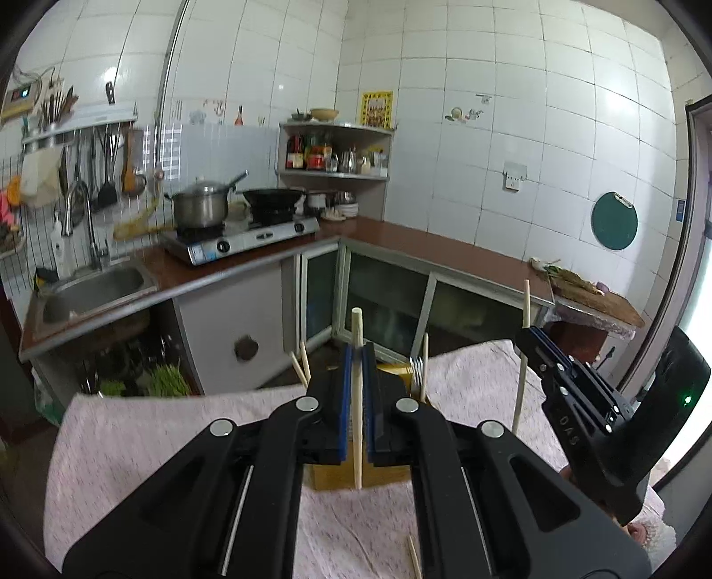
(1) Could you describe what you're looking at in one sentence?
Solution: I see a white-tiled kitchen with a brown counter, a sink and a stove, and in front of my gripper a cloth-covered table holding a yellow container with chopsticks and a fork.
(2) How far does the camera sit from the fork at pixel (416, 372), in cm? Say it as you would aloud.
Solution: thirty-three centimetres
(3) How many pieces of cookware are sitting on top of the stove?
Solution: Two pieces
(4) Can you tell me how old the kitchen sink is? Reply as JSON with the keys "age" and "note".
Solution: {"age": null, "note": "I can't tell the sink's age from a photo."}
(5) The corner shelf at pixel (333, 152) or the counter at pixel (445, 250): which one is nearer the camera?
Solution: the counter
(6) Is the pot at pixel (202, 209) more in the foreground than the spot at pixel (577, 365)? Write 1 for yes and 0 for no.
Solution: 0
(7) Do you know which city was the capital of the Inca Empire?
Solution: Cusco was the capital of the Inca Empire.
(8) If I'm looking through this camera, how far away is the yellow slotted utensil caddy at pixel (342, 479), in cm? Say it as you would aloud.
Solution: twenty-nine centimetres
